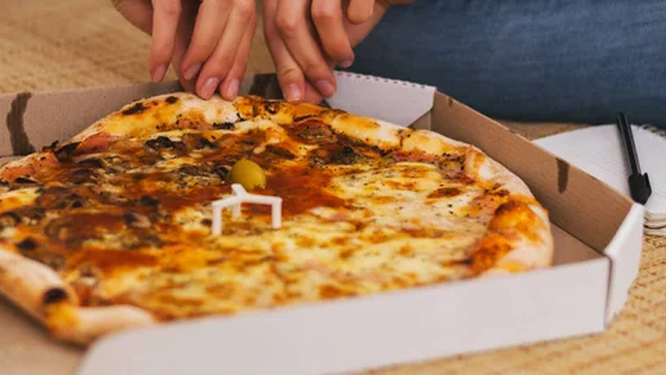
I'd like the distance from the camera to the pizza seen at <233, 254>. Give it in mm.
819 mm
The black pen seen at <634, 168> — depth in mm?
1013 mm
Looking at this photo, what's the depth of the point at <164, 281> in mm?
791 mm
